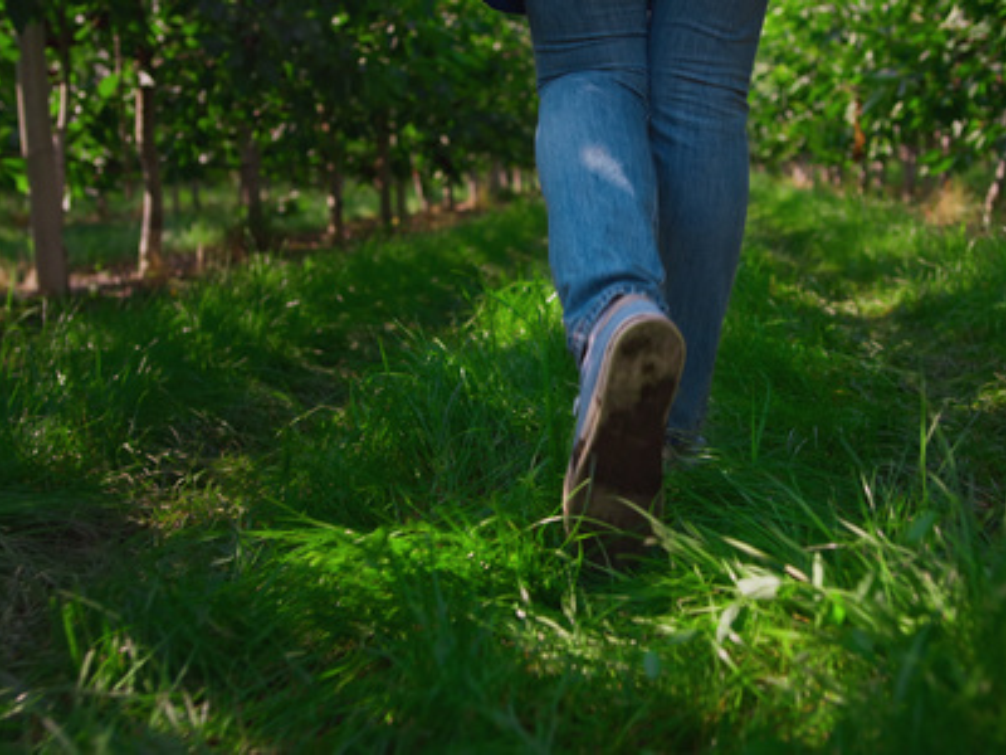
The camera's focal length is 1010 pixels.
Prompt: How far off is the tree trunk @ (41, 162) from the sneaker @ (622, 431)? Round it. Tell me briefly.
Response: approx 248 cm

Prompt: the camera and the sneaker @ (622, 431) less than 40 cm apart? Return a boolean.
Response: False

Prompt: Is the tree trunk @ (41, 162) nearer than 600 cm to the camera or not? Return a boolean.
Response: True

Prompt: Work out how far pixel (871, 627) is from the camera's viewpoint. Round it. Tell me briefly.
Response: Its depth is about 88 cm.

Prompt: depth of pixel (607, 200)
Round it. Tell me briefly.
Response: Around 106 cm.

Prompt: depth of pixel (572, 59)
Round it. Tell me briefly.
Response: Roughly 114 cm from the viewpoint.

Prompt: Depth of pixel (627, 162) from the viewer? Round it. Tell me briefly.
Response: 109 cm.

